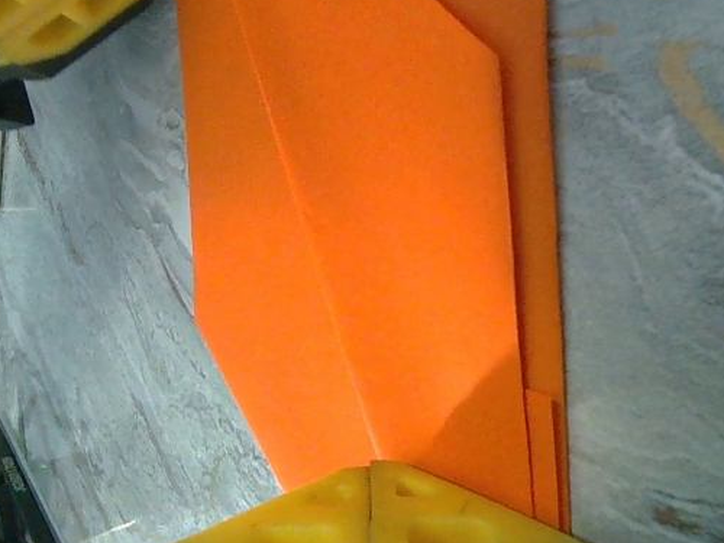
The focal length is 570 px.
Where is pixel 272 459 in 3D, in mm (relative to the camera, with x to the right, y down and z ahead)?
(-20, 41, 124)

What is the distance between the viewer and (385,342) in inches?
3.50

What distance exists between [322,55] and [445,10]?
26 mm

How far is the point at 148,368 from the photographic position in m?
0.176

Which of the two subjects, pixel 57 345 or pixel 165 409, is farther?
pixel 57 345

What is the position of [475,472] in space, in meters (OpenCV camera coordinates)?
(0.016, 0.029, 0.079)

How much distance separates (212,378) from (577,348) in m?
0.101

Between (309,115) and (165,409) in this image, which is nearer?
(309,115)

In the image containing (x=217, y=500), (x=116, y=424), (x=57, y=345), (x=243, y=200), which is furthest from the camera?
(x=57, y=345)

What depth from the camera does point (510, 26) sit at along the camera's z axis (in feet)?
0.226

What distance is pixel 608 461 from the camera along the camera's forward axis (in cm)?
6.7

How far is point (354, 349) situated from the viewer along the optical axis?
9.5 cm

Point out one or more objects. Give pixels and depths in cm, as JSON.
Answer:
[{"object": "paper", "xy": [364, 223], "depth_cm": 8.9}]

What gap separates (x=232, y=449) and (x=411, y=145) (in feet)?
0.311

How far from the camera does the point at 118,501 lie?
218 mm

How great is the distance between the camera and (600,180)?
0.064 meters

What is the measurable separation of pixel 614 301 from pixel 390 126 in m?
0.040

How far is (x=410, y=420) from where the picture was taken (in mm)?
87
